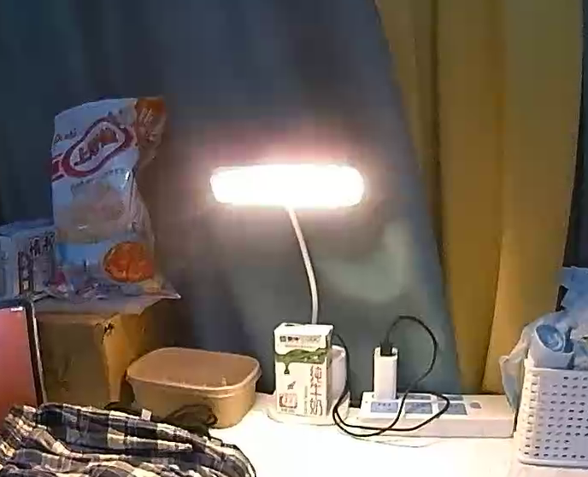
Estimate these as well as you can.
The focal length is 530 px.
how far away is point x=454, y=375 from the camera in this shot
Roughly 623 millimetres.
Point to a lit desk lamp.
x=287, y=186
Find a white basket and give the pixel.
x=565, y=411
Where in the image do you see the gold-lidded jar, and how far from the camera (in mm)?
Can't see any gold-lidded jar.
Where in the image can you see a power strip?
x=478, y=421
